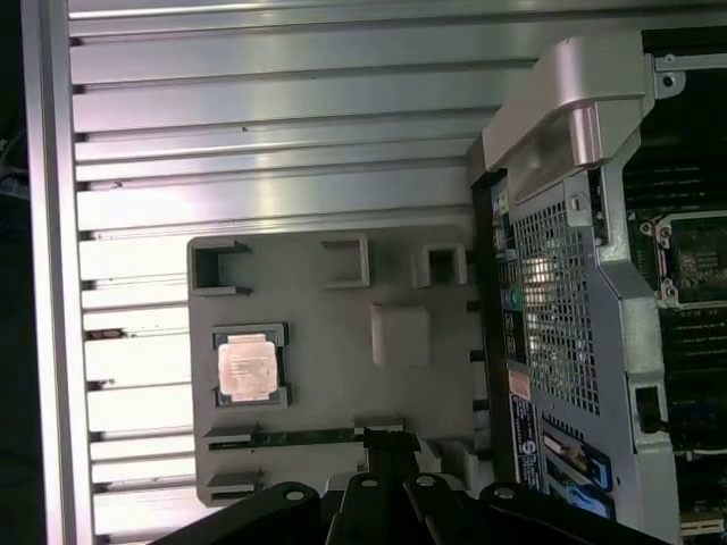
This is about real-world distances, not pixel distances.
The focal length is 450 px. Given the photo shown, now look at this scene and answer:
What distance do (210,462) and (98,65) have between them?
331mm

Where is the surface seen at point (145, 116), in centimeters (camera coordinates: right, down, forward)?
(-17.5, -13.2, 36.1)

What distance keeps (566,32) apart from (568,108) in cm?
22.6

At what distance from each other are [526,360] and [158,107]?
13.51 inches

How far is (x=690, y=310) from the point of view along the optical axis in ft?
1.138

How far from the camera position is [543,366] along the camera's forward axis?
0.280 meters

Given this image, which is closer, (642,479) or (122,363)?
(642,479)

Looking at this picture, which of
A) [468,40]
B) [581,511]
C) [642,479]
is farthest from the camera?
[468,40]

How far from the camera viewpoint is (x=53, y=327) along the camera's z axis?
1.156 ft

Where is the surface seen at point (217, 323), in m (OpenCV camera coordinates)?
(-0.112, 0.034, 0.349)

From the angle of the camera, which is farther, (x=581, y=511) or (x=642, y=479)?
(x=642, y=479)

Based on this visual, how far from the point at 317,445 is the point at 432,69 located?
31.3cm

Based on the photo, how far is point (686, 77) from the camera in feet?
0.665

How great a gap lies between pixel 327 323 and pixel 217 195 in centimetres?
13.5

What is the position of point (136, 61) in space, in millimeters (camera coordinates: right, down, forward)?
(-183, -177, 363)

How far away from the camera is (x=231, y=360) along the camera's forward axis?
1.097ft

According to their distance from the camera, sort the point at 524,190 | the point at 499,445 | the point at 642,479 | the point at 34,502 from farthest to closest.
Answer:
the point at 34,502 → the point at 499,445 → the point at 524,190 → the point at 642,479

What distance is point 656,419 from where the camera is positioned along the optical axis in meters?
0.193

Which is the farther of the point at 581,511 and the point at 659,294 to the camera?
the point at 659,294

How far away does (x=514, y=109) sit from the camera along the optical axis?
0.253 meters

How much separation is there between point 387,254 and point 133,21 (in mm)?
283

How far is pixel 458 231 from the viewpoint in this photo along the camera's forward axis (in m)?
0.359

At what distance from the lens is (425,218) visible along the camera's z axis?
364 millimetres
